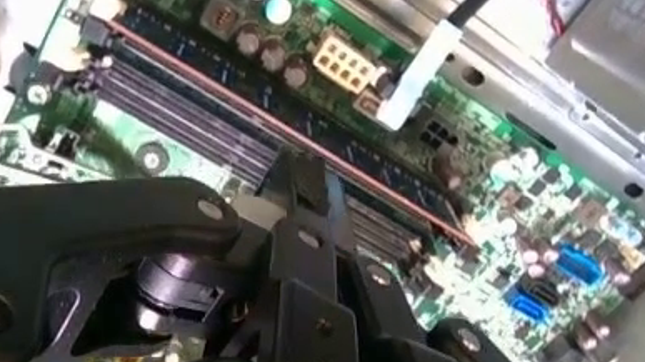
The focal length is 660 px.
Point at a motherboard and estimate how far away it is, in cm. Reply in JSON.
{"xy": [194, 57], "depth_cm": 19.9}
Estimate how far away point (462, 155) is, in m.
0.239
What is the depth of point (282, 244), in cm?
11.9
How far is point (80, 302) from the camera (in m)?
0.094
